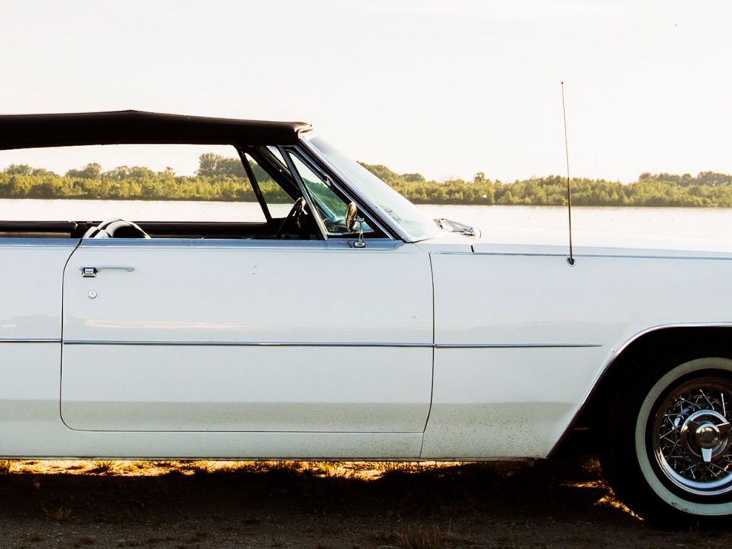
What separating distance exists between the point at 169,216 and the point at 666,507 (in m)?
2.30

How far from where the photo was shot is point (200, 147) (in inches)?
224

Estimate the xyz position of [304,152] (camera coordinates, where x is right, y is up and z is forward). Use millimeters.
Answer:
(-242, 471, 5588)

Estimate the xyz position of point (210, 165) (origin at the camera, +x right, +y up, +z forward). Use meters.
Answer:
(-0.64, 0.45, 5.86)

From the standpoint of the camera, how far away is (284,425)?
527 cm

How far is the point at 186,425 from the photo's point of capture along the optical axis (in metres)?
5.20

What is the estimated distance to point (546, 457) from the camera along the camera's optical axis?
560 centimetres

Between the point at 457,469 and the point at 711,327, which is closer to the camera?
the point at 711,327

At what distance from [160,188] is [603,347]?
1822mm

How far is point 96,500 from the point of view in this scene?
584 cm

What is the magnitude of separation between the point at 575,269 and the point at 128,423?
1.77 m

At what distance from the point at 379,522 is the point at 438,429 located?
520 mm

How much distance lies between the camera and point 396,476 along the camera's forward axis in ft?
21.4

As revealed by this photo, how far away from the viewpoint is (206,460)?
5797 mm

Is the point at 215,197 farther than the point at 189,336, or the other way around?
the point at 215,197

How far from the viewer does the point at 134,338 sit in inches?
202

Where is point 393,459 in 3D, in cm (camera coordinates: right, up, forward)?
(10, -69, 542)

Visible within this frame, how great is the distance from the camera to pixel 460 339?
5.38 metres

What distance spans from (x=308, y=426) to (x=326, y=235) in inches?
28.7

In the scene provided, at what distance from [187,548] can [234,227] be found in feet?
5.30
